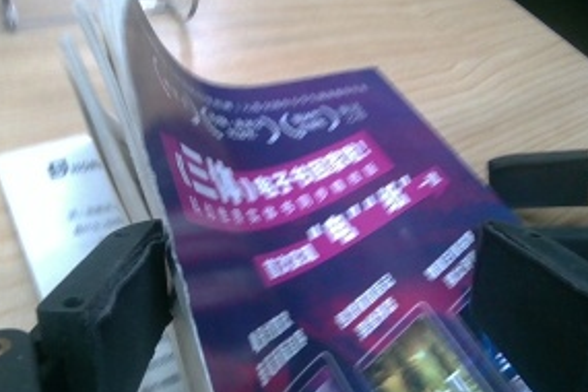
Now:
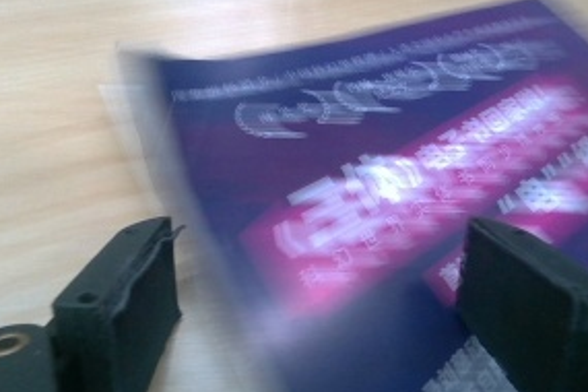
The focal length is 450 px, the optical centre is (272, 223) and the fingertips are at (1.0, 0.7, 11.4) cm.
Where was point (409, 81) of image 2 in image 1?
[257, 131]
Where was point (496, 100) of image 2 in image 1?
[325, 151]
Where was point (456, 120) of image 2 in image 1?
[289, 164]
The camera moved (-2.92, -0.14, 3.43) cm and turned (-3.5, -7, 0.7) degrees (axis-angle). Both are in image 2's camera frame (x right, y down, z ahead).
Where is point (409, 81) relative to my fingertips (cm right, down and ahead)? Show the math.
In image 1: (257, 131)
Lens distortion: small
With the camera's turn undone = (257, 131) rotated by (3.5, 7, -0.7) degrees = (311, 101)
Parallax in x = 311 - 409 = -98 px
Pixels from centre = 311 - 272 = 39 px
Depth = (focal length * move right - pixels from centre * move ahead) / parallax = (450 * (-2.92) - 39 * 3.43) / (-98) = (-1314 - 133.77) / (-98) = -1447.77 / (-98) = 14.8 cm
Right of the camera = (x - centre x) * depth / focal length = (409 - 272) * 14.8 / 450 = 4.5 cm
Down from the camera = (y - centre y) * depth / focal length = (81 - 223) * 14.8 / 450 = -4.7 cm
From the fingertips = (right, down, depth) - fingertips = (4.5, -4.7, 14.8) - (1.0, 0.7, 11.4) = (3.5, -5.4, 3.4) cm
Between the fingers? no
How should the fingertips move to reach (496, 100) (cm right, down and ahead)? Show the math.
In image 1: (325, 151)
Lens distortion: small
With the camera's turn undone = (325, 151) rotated by (3.5, 7, -0.7) degrees = (382, 120)
Parallax in x = 382 - 496 = -114 px
Pixels from centre = 382 - 272 = 110 px
Depth = (focal length * move right - pixels from centre * move ahead) / parallax = (450 * (-2.92) - 110 * 3.43) / (-114) = (-1314 - 377.3) / (-114) = -1691.3 / (-114) = 14.8 cm
Right of the camera = (x - centre x) * depth / focal length = (496 - 272) * 14.8 / 450 = 7.4 cm
Down from the camera = (y - centre y) * depth / focal length = (100 - 223) * 14.8 / 450 = -4.0 cm
From the fingertips = (right, down, depth) - fingertips = (7.4, -4.0, 14.8) - (1.0, 0.7, 11.4) = (6.4, -4.7, 3.4) cm
Between the fingers? no
